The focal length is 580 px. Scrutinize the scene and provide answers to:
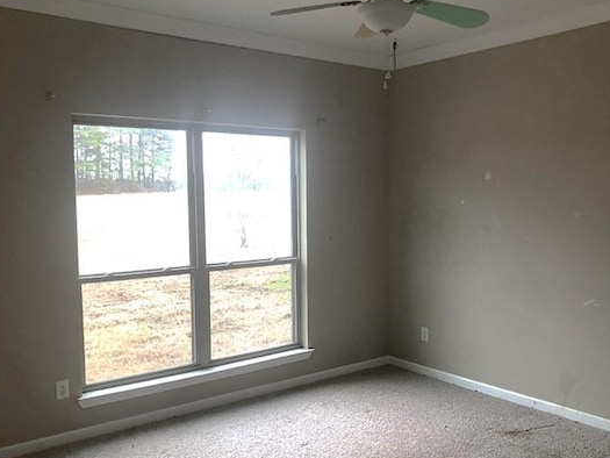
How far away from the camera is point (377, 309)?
492 centimetres

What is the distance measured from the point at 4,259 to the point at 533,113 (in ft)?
11.1

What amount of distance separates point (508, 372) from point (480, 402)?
296mm

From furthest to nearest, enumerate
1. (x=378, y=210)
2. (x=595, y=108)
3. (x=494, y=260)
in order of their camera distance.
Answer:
(x=378, y=210) > (x=494, y=260) > (x=595, y=108)

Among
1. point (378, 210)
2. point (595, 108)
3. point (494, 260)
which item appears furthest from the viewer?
point (378, 210)

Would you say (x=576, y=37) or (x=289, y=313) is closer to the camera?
(x=576, y=37)

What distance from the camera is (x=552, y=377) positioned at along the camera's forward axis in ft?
12.5

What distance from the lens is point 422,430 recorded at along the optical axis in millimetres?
3587

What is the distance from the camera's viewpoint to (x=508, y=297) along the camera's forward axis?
160 inches

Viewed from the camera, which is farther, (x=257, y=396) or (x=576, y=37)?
(x=257, y=396)

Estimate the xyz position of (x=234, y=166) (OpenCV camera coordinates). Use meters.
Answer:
(-0.51, -0.45, 4.20)

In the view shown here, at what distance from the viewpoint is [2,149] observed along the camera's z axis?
10.7ft

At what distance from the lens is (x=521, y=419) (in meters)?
3.73

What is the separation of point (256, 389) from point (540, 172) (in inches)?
98.4

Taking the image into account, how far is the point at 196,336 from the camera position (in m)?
4.03

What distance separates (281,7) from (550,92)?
1.80 meters

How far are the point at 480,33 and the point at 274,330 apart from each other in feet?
8.62

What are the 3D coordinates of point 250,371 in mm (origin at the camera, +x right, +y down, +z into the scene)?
(-393, 1028, 4203)

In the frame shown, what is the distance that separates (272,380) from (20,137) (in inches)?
92.7

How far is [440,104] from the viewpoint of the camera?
4429 mm

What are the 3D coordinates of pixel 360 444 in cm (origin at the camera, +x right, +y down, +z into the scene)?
(33, 127, 340)

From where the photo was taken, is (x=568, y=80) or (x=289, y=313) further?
(x=289, y=313)

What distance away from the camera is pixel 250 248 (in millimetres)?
4312
